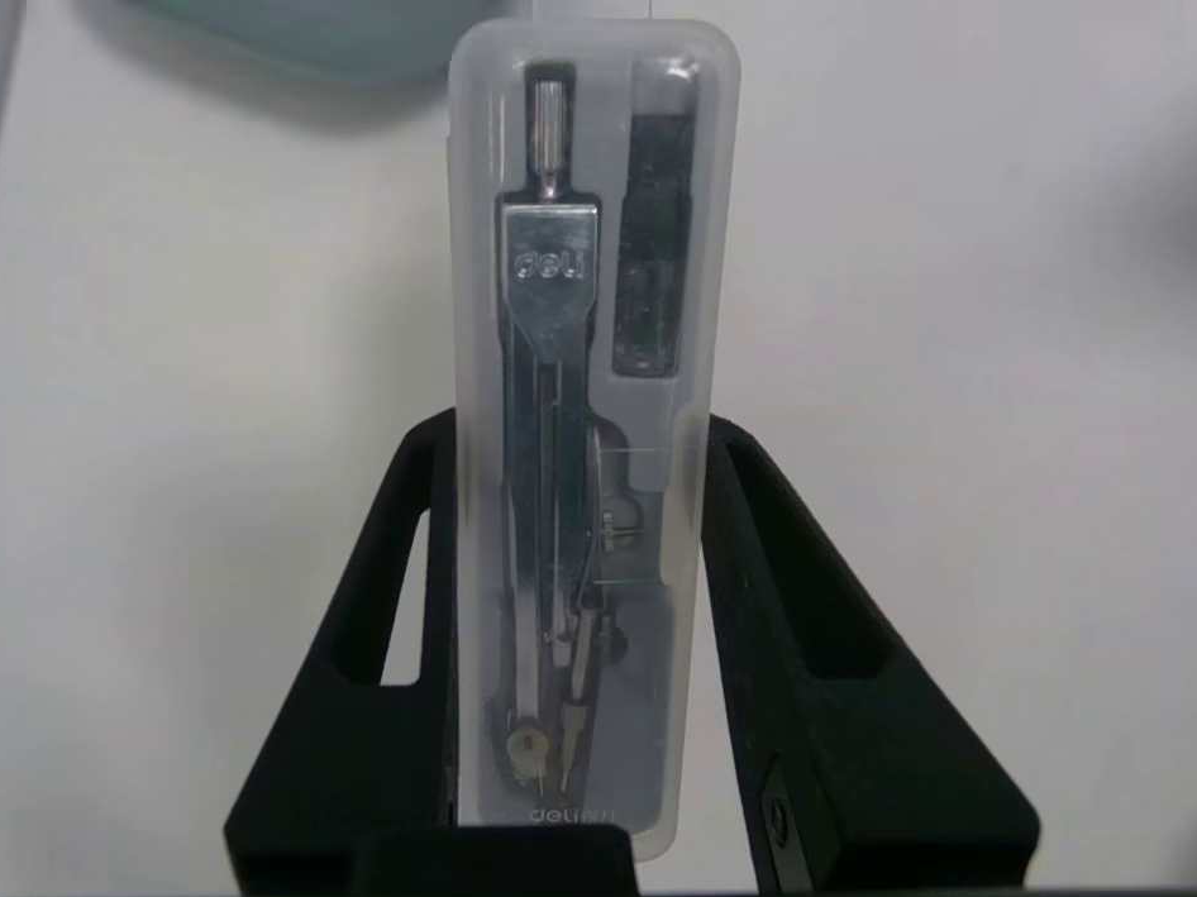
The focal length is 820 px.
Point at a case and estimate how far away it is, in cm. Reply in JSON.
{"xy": [594, 103], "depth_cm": 12.1}
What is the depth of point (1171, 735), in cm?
19.1
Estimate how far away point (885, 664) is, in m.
0.09
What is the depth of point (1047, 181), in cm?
17.8
